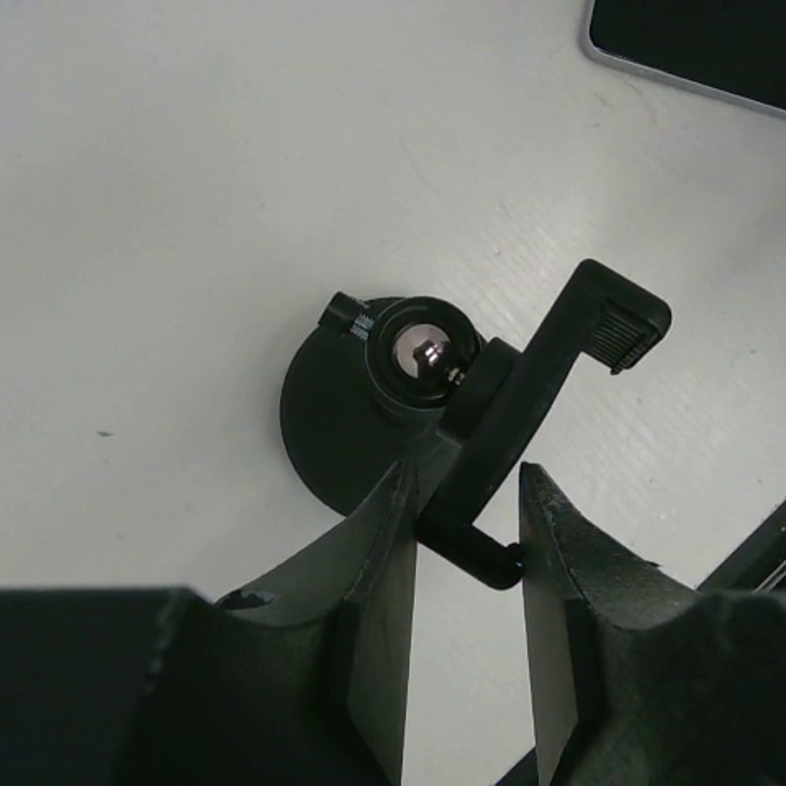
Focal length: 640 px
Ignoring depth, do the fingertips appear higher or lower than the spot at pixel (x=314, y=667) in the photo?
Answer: higher
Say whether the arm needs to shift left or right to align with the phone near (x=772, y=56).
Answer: right
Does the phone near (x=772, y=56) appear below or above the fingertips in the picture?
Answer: above
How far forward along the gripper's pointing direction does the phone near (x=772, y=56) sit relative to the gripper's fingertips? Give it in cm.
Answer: ~28.4cm
